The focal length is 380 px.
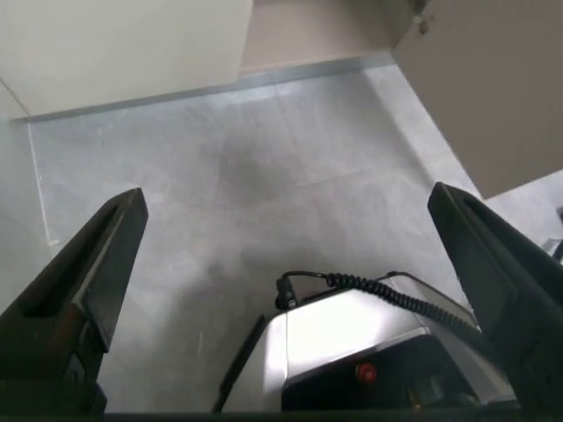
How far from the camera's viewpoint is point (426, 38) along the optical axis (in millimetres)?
804

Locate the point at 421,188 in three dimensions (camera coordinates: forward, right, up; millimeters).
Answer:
(969, 348, 58)

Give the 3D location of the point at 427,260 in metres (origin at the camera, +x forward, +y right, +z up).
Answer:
(0.924, 0.347, -0.119)

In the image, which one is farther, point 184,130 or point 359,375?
point 184,130

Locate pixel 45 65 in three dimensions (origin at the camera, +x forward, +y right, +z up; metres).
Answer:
(0.572, -0.370, 0.229)

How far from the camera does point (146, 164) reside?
80.7cm

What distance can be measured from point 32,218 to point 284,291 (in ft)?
1.57

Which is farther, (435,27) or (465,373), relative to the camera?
(435,27)

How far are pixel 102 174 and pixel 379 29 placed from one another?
0.69 meters

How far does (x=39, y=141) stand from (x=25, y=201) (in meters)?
0.17

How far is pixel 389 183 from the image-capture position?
3.135 ft

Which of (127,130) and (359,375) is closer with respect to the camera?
(359,375)

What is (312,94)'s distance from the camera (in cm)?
96.2

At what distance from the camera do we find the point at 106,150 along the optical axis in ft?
2.59

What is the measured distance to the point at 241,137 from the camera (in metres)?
0.88

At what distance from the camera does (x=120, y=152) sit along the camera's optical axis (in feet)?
2.61

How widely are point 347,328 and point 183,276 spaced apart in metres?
0.36

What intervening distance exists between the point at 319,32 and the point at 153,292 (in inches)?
25.59

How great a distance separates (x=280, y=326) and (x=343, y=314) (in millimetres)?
95

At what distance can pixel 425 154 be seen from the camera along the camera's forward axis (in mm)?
1006

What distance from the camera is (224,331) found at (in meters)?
0.77
